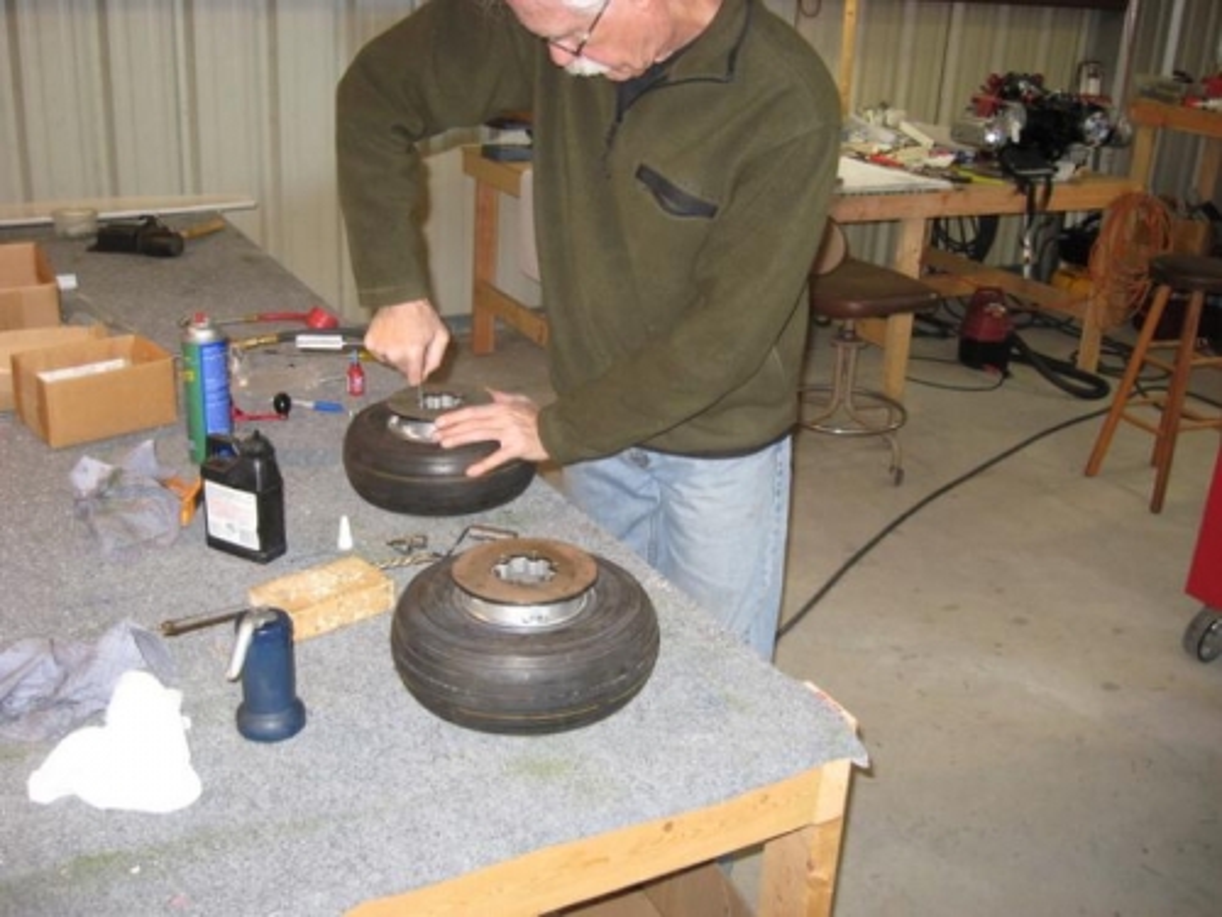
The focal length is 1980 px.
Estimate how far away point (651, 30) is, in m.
2.894
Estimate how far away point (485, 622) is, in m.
2.624
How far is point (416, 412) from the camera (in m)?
3.204
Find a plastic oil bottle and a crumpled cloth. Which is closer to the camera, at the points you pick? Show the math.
Plastic oil bottle: pixel (243, 497), depth: about 297.2 cm
Crumpled cloth: pixel (125, 754), depth: about 247.8 cm
Compare the depths: 247.8 < 297.2
Closer: crumpled cloth
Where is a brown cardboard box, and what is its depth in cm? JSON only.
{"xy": [94, 390], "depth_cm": 344.1}
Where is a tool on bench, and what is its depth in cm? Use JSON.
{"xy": [267, 676], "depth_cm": 256.9}
